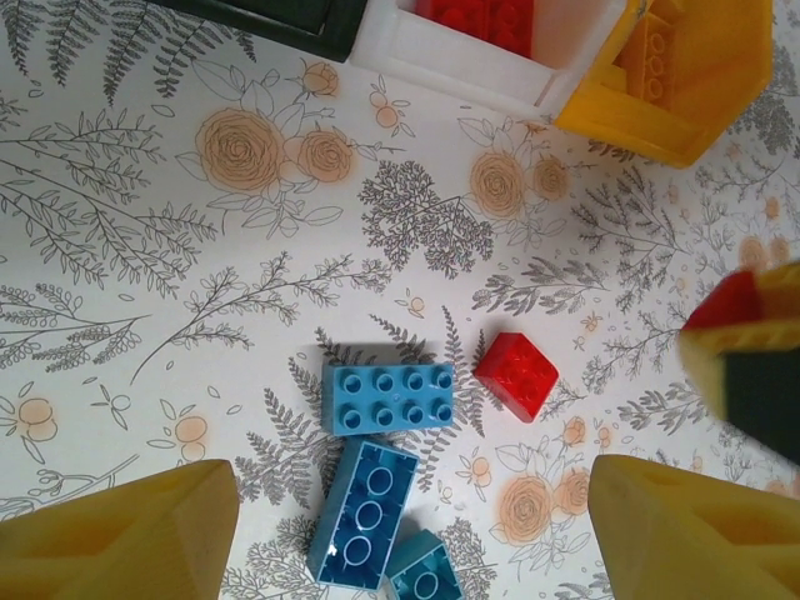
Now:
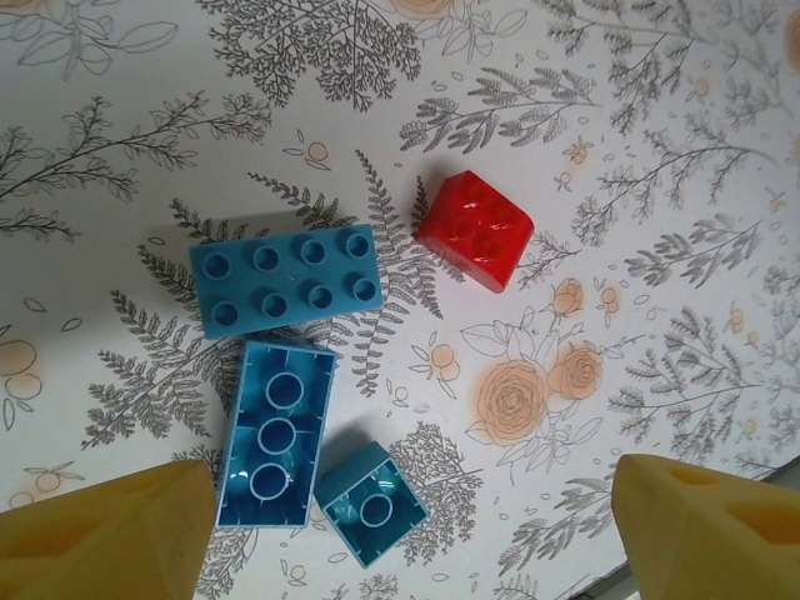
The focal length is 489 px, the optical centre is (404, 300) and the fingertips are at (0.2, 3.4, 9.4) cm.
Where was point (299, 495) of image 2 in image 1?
[372, 565]
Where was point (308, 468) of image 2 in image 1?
[384, 543]
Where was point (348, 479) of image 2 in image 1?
[407, 557]
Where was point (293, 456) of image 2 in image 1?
[375, 533]
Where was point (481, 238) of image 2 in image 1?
[525, 383]
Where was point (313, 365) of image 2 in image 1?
[398, 463]
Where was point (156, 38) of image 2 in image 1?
[328, 216]
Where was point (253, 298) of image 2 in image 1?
[372, 410]
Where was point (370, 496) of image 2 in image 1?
[423, 573]
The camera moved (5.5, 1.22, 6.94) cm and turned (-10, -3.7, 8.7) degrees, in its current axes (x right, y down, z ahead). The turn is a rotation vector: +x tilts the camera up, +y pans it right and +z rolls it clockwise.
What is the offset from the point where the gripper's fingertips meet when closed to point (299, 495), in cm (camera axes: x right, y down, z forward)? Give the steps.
Same point in image 1: (372, 565)
Lens distortion: small
Without the rotation = (372, 565) rotated by (10, 3.7, -8.7) degrees = (436, 463)
Disparity in x = 436 - 299 = 137 px
Pixels from centre = 436 - 404 = 32 px
Depth = (focal length * move right - pixels from centre * move ahead) / disparity = (489 * 5.5 - 32 * 6.94) / 137 = (2689.5 - 222.08) / 137 = 2467.42 / 137 = 18.0 cm
Right of the camera = (x - centre x) * depth / focal length = (299 - 404) * 18.0 / 489 = -3.9 cm
Down from the camera = (y - centre y) * depth / focal length = (495 - 300) * 18.0 / 489 = 7.2 cm
Offset = (right, down, depth) - fingertips = (-3.9, 7.2, 18.0) - (0.2, 3.4, 9.4) = (-4.1, 3.8, 8.6) cm
Between the fingers? no
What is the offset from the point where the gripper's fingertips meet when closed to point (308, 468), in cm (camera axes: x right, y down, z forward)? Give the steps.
Same point in image 1: (384, 543)
Lens distortion: small
Without the rotation = (384, 543) rotated by (10, 3.7, -8.7) degrees = (444, 443)
Disparity in x = 444 - 308 = 136 px
Pixels from centre = 444 - 404 = 40 px
Depth = (focal length * move right - pixels from centre * move ahead) / disparity = (489 * 5.5 - 40 * 6.94) / 136 = (2689.5 - 277.6) / 136 = 2411.9 / 136 = 17.7 cm
Right of the camera = (x - centre x) * depth / focal length = (308 - 404) * 17.7 / 489 = -3.5 cm
Down from the camera = (y - centre y) * depth / focal length = (468 - 300) * 17.7 / 489 = 6.1 cm
Offset = (right, down, depth) - fingertips = (-3.5, 6.1, 17.7) - (0.2, 3.4, 9.4) = (-3.7, 2.7, 8.3) cm
Between the fingers? no
